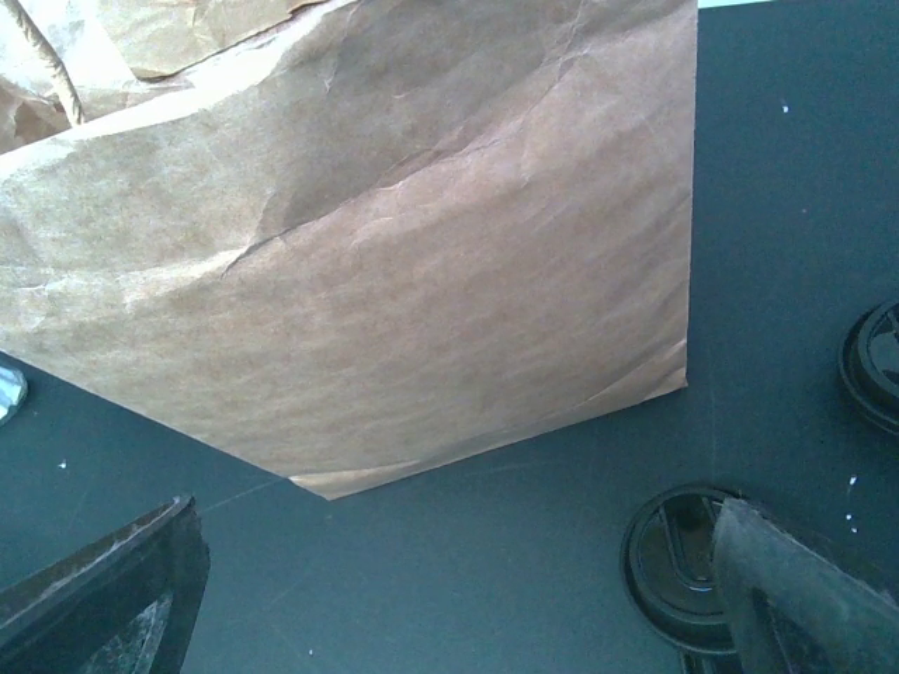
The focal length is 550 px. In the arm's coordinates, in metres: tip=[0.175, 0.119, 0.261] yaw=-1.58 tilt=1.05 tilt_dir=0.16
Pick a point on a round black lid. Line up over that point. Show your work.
Round black lid: at (868, 354)
Going straight down, the gripper lands at: (588, 638)
Gap right in the picture: about 0.171 m
Gap up in the picture: about 0.131 m
Picture right, in the arm's axes = (cos(yaw), sin(yaw)) = (cos(-1.58), sin(-1.58)) = (-0.009, -1.000)
Picture up, in the arm's axes = (-sin(yaw), cos(yaw)) = (1.000, -0.009)
Move = gap right * picture right + gap up * picture up = 0.171 * (-0.009, -1.000) + 0.131 * (1.000, -0.009) = (0.129, -0.172) m
Target = tip + move = (0.175, 0.119) + (0.129, -0.172) = (0.304, -0.053) m
Distance to move = sqrt(0.129^2 + (-0.172)^2) = 0.215 m
Lined up already (within 0.02 m)? 0.215 >= 0.02, so no
